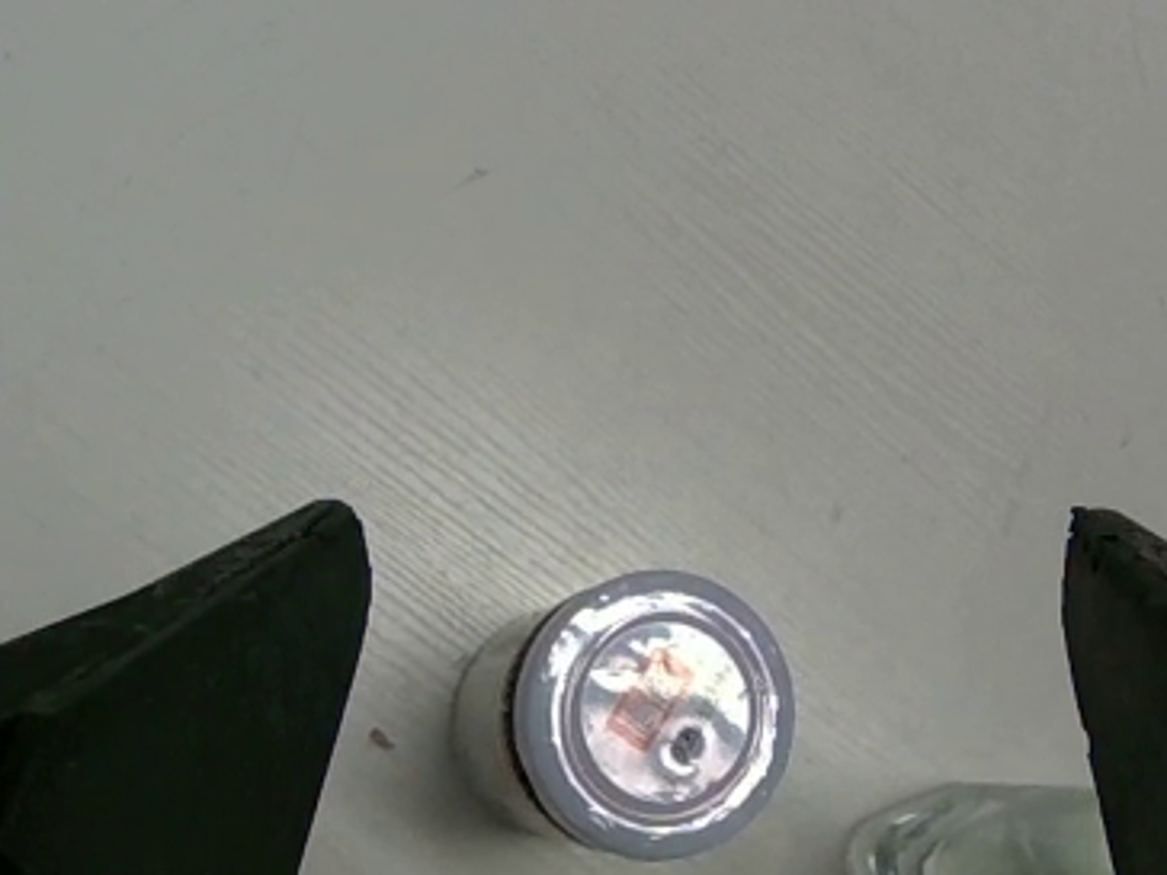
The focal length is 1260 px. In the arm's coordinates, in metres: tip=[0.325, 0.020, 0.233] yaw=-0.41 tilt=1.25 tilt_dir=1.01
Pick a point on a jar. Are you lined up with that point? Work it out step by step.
Jar: at (658, 716)
Where the gripper would land, going straight down: (403, 691)
Offset right in the image ≈ 0.039 m
Offset up in the image ≈ -0.011 m
Image right, in the arm's axes = (cos(yaw), sin(yaw)) = (cos(-0.41), sin(-0.41)) = (0.917, -0.399)
Image up, in the arm's axes = (-sin(yaw), cos(yaw)) = (0.399, 0.917)
Move = offset right · image right + offset up · image up = 0.039 · (0.917, -0.399) + (-0.011) · (0.399, 0.917) = (0.031, -0.026) m
Goal = tip + move = (0.325, 0.020) + (0.031, -0.026) = (0.356, -0.006) m
Length of the move = √(0.031² + (-0.026)²) = 0.040 m
Lined up (within 0.02 m)? 0.040 ≥ 0.02, so no
